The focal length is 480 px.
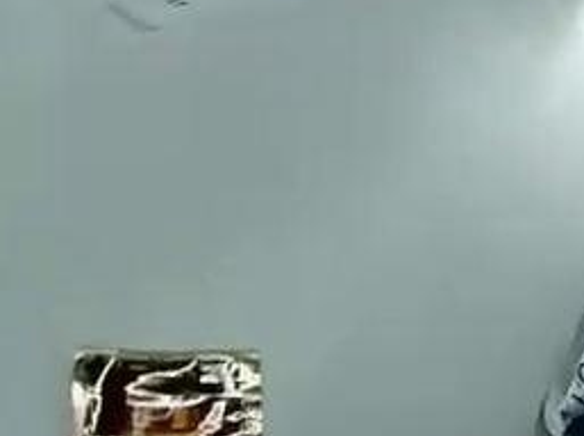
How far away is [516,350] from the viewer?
0.179 m

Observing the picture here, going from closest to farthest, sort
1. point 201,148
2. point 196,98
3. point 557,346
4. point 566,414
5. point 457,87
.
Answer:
point 566,414 → point 557,346 → point 201,148 → point 196,98 → point 457,87

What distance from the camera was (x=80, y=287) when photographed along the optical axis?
16.9 centimetres

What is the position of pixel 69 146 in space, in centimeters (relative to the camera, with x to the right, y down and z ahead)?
(-11.0, -3.7, 21.9)

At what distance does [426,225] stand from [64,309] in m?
0.159

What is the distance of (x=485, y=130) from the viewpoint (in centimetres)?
27.8

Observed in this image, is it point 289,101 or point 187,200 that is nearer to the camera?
point 187,200

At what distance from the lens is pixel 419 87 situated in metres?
0.296

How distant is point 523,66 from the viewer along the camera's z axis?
354 millimetres

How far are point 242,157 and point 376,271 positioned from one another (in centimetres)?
8.4

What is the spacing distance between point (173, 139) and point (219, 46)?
0.099 meters

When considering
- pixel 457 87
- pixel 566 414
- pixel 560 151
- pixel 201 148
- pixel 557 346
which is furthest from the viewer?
pixel 457 87

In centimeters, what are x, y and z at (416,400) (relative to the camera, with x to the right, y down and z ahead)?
(4.7, 6.4, 16.0)

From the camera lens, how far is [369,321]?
7.05 inches

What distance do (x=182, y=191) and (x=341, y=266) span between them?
7.7 centimetres

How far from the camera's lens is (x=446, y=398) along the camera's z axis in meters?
0.162

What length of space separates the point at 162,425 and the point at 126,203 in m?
0.100

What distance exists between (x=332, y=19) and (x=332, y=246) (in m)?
0.219

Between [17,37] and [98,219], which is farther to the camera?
[17,37]

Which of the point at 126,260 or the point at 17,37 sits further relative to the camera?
the point at 17,37

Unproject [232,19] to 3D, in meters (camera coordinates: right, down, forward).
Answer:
(-0.038, -0.145, 0.325)

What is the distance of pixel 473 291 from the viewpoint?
196mm

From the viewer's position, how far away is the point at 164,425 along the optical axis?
140mm
